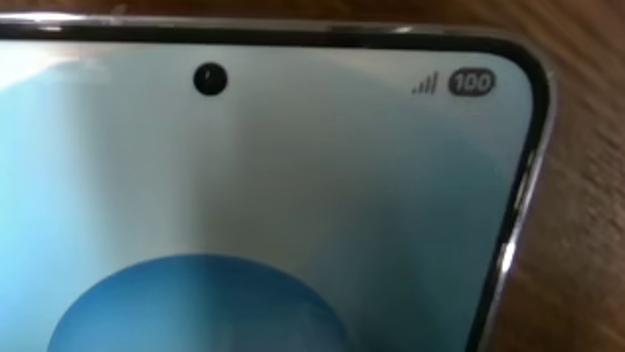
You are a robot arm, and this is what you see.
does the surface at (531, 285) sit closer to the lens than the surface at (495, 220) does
no
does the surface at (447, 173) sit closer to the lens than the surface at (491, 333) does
yes
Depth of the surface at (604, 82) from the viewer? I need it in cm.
The surface at (604, 82) sits about 8.6 centimetres away.
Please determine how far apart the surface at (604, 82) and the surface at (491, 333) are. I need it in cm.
The distance is about 3.9 centimetres.
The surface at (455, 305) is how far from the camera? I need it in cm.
Looks like 7.4 centimetres.
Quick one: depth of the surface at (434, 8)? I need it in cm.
Roughly 7.7 centimetres from the viewpoint.
